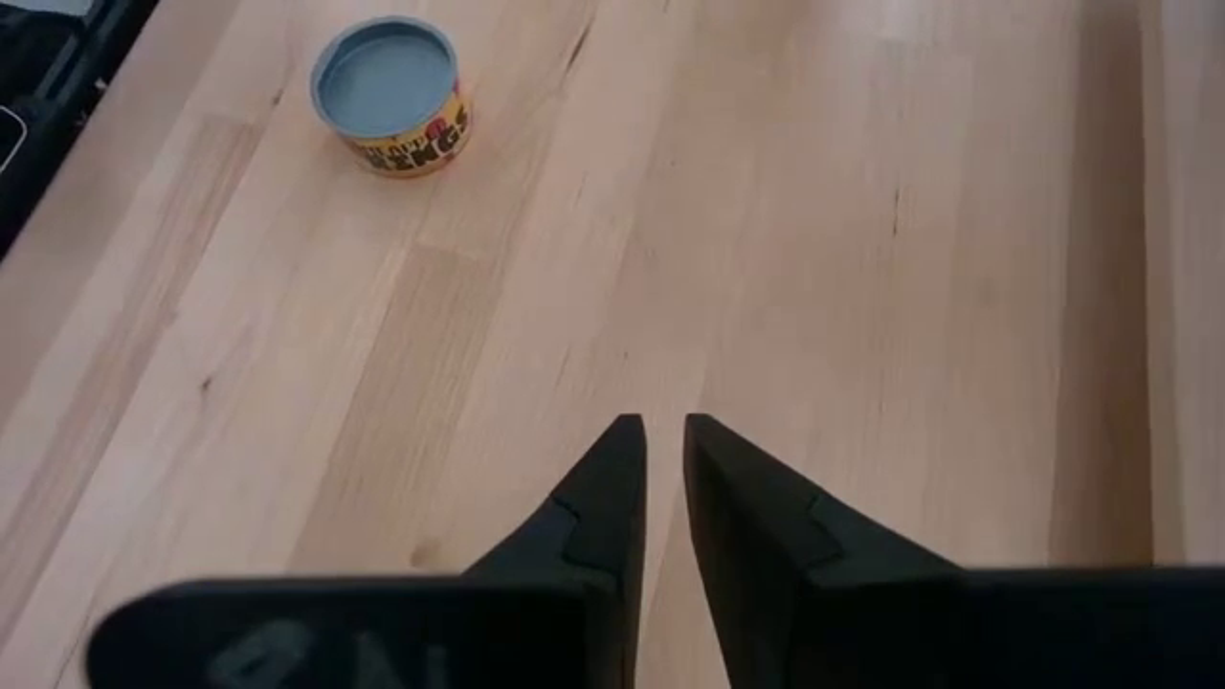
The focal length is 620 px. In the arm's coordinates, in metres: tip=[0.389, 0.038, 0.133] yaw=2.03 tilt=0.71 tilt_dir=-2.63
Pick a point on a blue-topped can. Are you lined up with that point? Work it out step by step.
Blue-topped can: pixel (393, 94)
Where the gripper would land if lowered vertically: (654, 515)
Error right in the image: about -0.113 m
Error up in the image: about 0.178 m
Image right, in the arm's axes = (cos(yaw), sin(yaw)) = (cos(2.03), sin(2.03)) = (-0.443, 0.896)
Image up, in the arm's axes = (-sin(yaw), cos(yaw)) = (-0.896, -0.443)
Move = error right * image right + error up * image up = -0.113 * (-0.443, 0.896) + 0.178 * (-0.896, -0.443) = (-0.109, -0.180) m
Target = tip + move = (0.389, 0.038) + (-0.109, -0.180) = (0.280, -0.142) m
Distance to move = sqrt((-0.109)^2 + (-0.180)^2) = 0.210 m
Lined up (within 0.02 m)? 0.210 >= 0.02, so no
